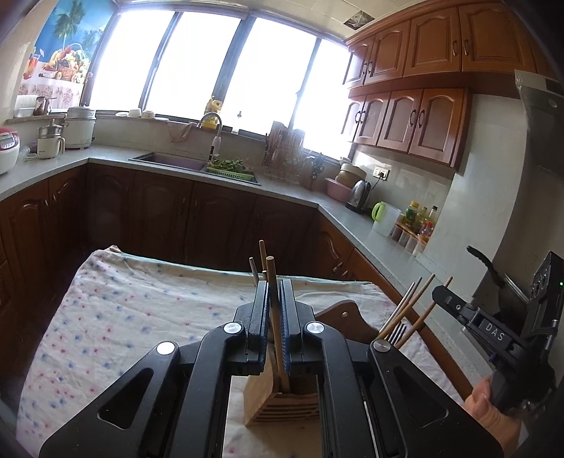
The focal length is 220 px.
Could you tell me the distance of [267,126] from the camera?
1686 millimetres

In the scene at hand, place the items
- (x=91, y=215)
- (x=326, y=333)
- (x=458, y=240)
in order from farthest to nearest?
1. (x=91, y=215)
2. (x=458, y=240)
3. (x=326, y=333)

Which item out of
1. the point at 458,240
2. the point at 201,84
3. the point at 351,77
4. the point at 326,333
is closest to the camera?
the point at 326,333

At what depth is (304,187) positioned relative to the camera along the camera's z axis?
1634 mm

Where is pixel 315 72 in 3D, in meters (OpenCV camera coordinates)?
(0.395, -1.430, 1.549)

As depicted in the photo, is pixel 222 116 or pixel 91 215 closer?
pixel 91 215

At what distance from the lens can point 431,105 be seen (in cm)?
74.0

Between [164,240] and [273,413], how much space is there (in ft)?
3.96

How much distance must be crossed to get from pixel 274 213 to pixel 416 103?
3.453 feet

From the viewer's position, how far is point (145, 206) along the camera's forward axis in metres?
1.08

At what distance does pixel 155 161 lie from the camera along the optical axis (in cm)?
134.5

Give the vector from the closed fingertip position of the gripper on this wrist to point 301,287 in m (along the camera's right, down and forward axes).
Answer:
(0.072, 0.100, 0.379)

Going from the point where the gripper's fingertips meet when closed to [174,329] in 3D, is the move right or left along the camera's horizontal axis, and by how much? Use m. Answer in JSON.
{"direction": "left", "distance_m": 0.156}

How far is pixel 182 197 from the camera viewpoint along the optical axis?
3.613 ft

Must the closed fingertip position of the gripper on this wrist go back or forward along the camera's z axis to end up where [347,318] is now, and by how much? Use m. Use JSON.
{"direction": "forward", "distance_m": 0.073}

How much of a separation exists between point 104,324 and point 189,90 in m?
1.84

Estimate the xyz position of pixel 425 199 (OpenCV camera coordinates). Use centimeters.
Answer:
(92.7, -19.0, 106.0)

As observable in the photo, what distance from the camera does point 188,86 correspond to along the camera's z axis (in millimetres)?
1438

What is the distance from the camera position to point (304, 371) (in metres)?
0.07

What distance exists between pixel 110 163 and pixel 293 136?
1184 mm

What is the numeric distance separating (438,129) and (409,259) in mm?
646

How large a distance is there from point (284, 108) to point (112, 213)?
154.9 centimetres

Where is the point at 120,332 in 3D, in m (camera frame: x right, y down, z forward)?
(-0.233, 0.156, 0.249)

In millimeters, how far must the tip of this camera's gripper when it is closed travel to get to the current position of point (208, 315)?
275

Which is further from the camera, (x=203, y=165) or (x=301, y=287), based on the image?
(x=203, y=165)

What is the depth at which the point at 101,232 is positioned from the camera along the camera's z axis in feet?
3.51
